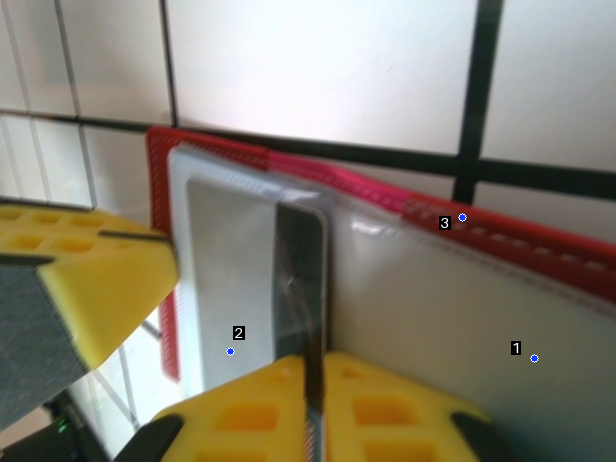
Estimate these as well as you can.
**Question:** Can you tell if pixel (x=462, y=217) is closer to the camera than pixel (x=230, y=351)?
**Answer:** Yes.

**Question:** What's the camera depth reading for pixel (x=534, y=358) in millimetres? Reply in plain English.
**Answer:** Roughly 62 millimeters.

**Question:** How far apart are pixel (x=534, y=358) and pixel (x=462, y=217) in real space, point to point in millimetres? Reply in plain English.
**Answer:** I get 26 millimeters.

